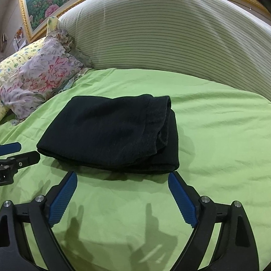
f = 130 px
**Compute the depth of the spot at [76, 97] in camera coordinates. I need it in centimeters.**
about 26.5 centimeters

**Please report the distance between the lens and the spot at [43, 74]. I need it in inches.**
about 14.5 inches

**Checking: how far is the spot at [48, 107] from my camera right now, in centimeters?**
about 37.0 centimeters

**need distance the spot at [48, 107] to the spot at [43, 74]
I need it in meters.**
about 0.155 meters

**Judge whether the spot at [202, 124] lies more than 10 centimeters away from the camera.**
yep

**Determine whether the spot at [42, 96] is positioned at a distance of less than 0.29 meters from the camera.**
nope

